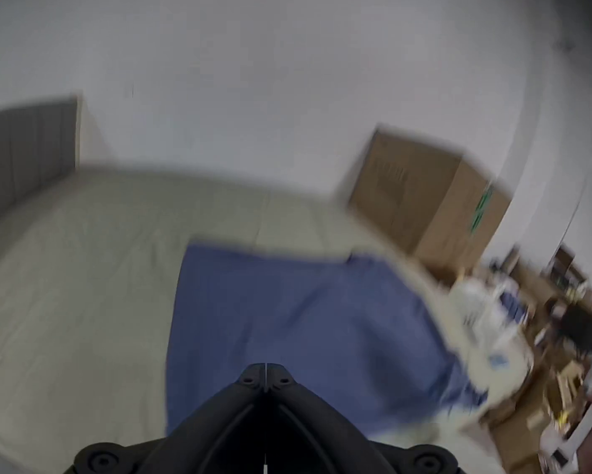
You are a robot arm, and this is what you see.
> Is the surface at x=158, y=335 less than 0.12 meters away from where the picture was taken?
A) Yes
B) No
B
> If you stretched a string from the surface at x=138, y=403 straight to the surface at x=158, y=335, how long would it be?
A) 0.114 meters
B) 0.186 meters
A
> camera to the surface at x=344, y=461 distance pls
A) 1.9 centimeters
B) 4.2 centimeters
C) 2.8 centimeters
B
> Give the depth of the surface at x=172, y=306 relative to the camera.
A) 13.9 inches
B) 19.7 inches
A
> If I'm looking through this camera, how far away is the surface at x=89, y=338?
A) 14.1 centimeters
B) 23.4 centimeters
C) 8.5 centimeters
B
